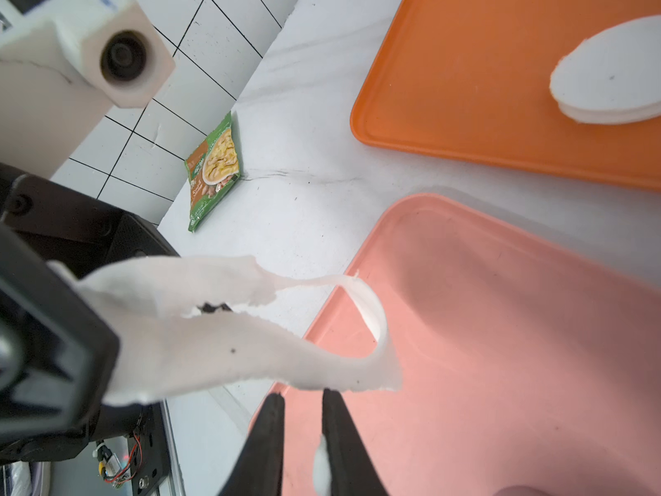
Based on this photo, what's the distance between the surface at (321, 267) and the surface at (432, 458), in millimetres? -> 162 millimetres
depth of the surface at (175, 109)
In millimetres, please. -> 455 millimetres
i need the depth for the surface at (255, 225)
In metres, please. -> 0.355 metres
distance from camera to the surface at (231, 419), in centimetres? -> 28.8 centimetres
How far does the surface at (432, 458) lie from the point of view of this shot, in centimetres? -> 18.4 centimetres
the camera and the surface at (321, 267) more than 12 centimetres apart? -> Yep
